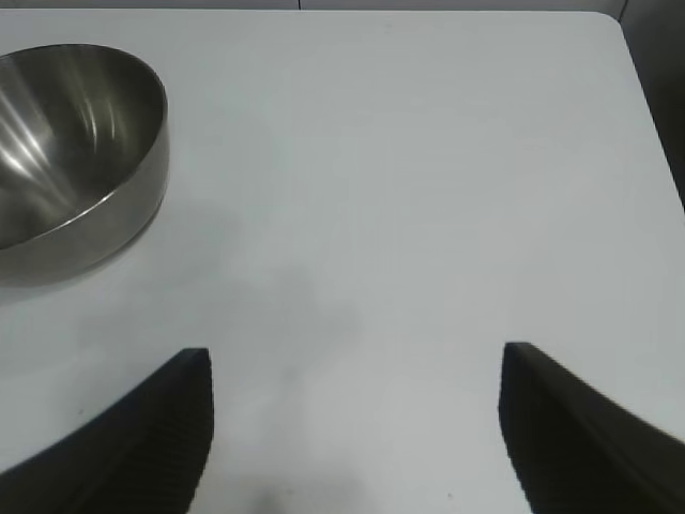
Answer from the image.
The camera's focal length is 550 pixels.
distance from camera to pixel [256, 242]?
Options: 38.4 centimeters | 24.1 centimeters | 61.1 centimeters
38.4 centimeters
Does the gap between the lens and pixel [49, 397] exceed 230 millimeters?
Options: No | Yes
Yes
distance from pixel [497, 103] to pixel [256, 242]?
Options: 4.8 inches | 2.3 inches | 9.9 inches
9.9 inches
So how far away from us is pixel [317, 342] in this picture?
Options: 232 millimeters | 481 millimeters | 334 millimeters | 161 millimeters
334 millimeters
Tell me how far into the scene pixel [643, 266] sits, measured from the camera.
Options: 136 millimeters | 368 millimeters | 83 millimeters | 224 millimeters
368 millimeters
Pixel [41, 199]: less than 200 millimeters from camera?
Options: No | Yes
No
